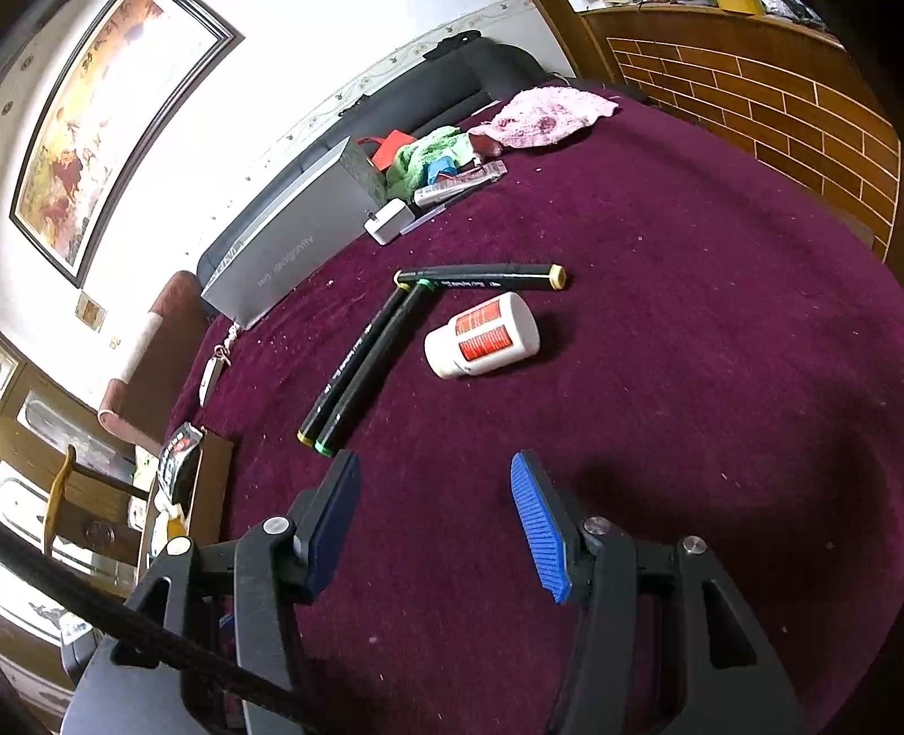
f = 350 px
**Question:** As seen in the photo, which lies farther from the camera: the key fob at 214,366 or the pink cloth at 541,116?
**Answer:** the key fob

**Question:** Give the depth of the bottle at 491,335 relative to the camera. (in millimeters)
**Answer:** 164 mm

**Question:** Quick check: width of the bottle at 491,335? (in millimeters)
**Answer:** 32 mm

